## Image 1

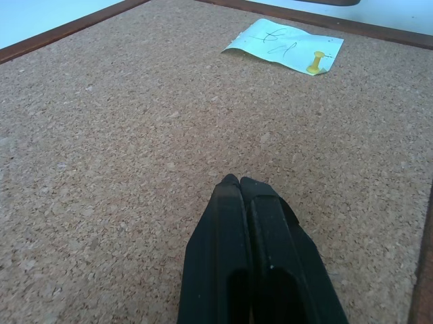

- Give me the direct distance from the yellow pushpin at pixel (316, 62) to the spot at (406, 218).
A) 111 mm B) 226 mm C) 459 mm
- A
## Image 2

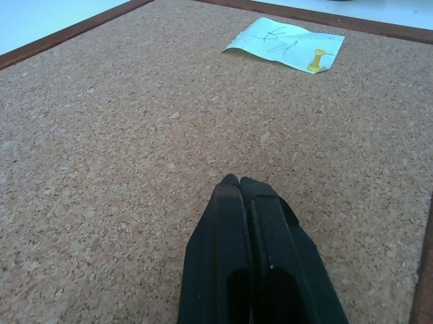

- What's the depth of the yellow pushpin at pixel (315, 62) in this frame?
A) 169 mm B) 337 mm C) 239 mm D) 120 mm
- A
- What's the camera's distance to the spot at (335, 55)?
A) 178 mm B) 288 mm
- A
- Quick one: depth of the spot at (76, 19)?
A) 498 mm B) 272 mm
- B
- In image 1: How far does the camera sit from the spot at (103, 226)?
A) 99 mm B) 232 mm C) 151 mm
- A
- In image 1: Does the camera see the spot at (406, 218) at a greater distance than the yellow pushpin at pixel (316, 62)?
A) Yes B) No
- B
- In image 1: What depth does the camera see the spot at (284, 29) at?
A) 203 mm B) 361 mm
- A
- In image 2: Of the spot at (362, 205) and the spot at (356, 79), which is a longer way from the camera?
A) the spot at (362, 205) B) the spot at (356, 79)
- B
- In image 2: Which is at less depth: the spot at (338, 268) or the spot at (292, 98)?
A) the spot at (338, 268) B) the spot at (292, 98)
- A
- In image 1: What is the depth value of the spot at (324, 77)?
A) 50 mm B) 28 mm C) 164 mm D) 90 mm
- C
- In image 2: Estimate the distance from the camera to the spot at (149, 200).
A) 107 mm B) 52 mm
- A
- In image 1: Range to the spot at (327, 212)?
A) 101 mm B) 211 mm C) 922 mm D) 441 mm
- A
